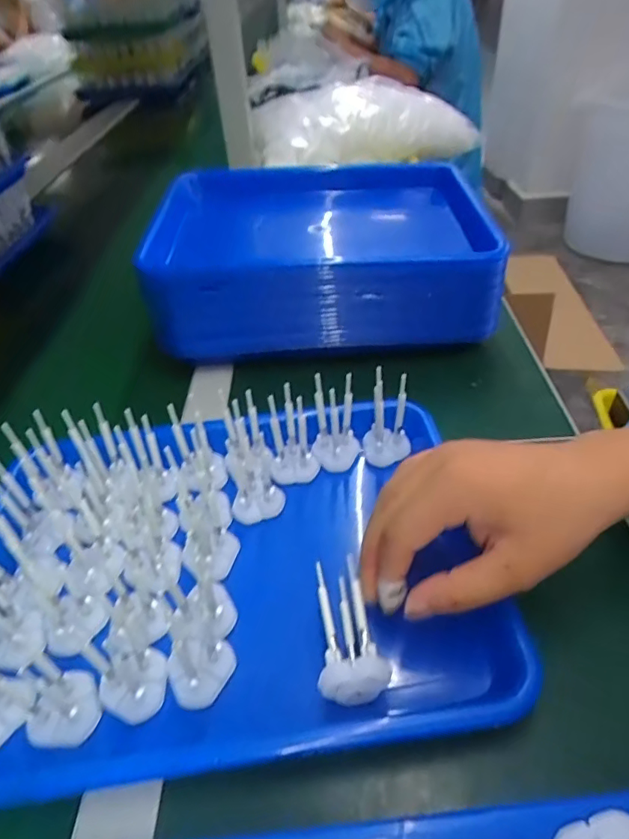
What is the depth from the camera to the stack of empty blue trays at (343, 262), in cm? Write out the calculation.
Edges: (134, 269), (508, 257)
Real size across the line of sight ≈ 40.5 cm
Size in the image = √((508 − 134)² + (269 − 257)²) = 374 px
Focal length ≈ 530 px
Distance = focal length × real size / size in the image = 530 × 40.5 / 374 = 57.4 cm
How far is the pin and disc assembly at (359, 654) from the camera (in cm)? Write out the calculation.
Edges: (351, 555), (355, 706)
Real size across the line of sight ≈ 8.6 cm
Size in the image = √((355 − 351)² + (706 − 555)²) = 151 px
Distance = focal length × real size / size in the image = 530 × 8.6 / 151 = 30.2 cm
